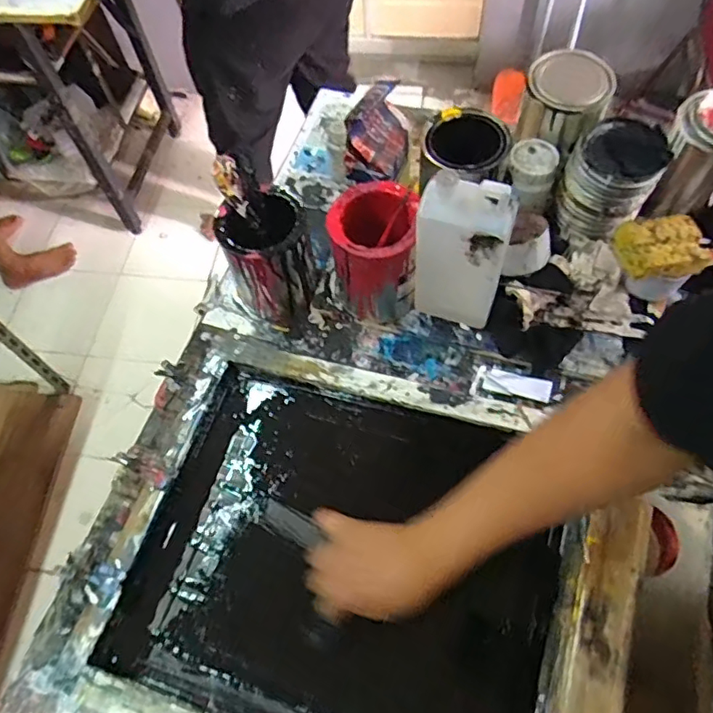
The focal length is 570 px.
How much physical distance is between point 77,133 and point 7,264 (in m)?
0.517

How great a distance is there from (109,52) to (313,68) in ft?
3.336

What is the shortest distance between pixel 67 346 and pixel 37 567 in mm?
644

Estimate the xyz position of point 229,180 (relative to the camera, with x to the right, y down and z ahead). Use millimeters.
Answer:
(-149, -207, 667)

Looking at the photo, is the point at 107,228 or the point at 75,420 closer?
the point at 75,420

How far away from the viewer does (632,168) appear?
26.53 inches

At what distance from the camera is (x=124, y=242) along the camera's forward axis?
2025 millimetres

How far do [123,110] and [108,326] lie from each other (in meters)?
0.760

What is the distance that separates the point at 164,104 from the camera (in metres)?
2.119

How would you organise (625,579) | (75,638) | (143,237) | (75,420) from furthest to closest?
(143,237)
(75,420)
(75,638)
(625,579)

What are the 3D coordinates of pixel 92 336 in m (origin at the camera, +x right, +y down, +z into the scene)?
(-0.836, -0.063, 1.798)

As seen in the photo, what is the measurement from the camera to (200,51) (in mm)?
1221

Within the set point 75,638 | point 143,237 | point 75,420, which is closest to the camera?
point 75,638

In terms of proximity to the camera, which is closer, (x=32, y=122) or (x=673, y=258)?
(x=673, y=258)

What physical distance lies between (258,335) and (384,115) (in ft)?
1.060

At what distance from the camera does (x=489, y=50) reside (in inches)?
89.18

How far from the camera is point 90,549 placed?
0.650 metres

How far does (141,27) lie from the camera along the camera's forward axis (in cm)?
181.9

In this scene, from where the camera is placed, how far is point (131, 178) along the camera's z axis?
2.111m

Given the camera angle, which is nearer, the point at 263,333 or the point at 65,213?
the point at 263,333

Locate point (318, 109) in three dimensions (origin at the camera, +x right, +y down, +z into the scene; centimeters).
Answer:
(-6.5, -41.7, 96.0)

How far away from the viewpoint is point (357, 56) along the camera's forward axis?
2.327 metres

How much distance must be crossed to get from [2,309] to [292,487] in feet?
5.846
